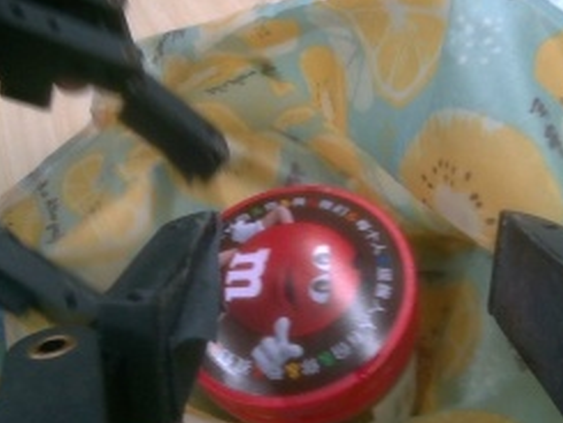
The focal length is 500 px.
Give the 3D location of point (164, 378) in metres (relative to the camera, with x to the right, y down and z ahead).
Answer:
(-0.016, 0.023, 0.070)

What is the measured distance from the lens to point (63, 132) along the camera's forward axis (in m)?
0.315

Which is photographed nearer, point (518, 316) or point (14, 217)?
point (518, 316)

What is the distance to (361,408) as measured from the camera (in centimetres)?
11.4

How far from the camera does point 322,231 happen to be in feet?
0.428

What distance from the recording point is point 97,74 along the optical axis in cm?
16.5

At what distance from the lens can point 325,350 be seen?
111mm

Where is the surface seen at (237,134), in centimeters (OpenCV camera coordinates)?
(-1.8, -3.3, 21.3)

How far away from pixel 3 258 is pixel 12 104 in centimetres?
25.8

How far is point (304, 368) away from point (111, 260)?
0.438 ft

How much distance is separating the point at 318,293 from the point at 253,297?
0.052ft

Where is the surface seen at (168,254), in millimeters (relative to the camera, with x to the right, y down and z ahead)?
(-18, 7, 81)

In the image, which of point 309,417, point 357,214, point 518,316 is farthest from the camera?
point 357,214

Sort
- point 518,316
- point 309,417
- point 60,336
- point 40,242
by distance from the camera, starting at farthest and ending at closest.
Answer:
point 40,242
point 309,417
point 518,316
point 60,336

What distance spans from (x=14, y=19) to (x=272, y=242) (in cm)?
10.0

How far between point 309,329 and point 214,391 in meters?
0.026

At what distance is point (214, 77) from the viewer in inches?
8.31

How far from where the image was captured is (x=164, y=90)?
0.559 feet

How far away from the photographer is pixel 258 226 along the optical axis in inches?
5.38

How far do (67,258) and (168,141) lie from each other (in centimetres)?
8.4

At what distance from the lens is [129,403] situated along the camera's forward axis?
0.070 meters

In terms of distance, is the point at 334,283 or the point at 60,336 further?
the point at 334,283
